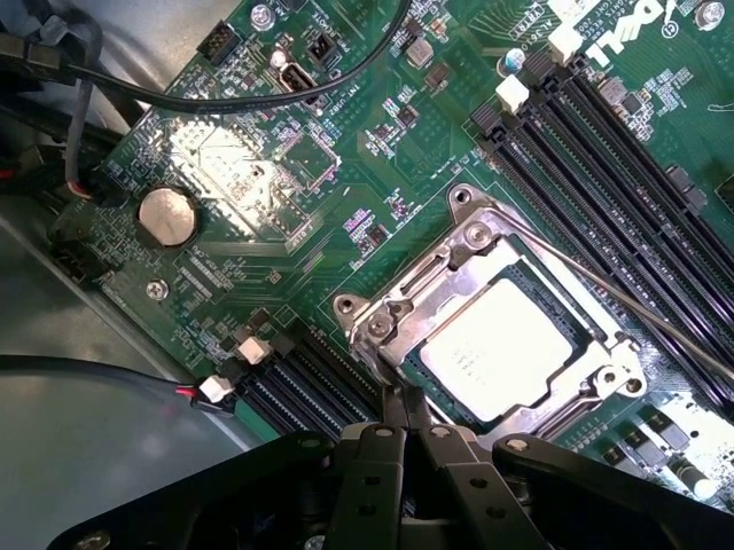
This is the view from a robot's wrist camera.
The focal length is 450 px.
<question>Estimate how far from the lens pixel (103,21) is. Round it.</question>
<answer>The depth is 6 inches.</answer>
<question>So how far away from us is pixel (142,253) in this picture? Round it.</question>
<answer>That's 6 inches.</answer>
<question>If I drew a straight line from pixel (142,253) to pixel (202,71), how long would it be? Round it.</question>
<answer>I'd say 3 inches.</answer>
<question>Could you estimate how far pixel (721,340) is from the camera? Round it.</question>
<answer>6 inches from the camera.</answer>
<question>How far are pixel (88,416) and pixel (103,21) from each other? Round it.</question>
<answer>Best guess: 6 inches.</answer>
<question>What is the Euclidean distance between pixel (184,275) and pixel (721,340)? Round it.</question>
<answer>I get 8 inches.</answer>
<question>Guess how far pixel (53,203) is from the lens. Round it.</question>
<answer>Roughly 7 inches from the viewpoint.</answer>
